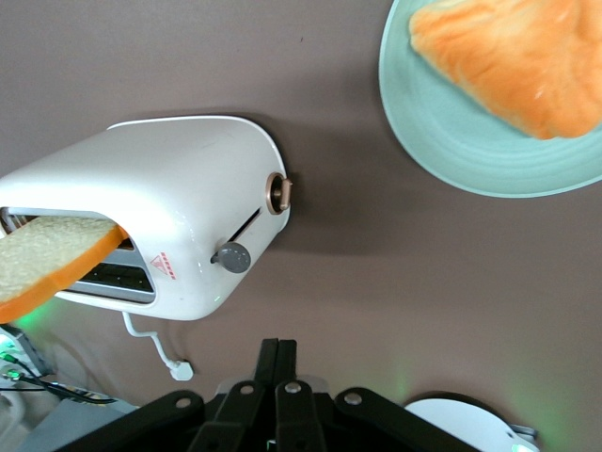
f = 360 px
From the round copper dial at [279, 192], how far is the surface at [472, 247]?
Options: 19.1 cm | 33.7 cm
19.1 cm
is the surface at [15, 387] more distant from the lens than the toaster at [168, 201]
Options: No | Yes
Yes
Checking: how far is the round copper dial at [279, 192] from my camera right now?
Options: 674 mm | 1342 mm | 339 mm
339 mm
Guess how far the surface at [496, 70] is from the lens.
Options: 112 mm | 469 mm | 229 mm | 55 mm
229 mm
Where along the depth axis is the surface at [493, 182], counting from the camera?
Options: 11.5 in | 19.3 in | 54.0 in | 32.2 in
11.5 in
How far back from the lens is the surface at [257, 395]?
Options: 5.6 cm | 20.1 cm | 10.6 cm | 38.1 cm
10.6 cm
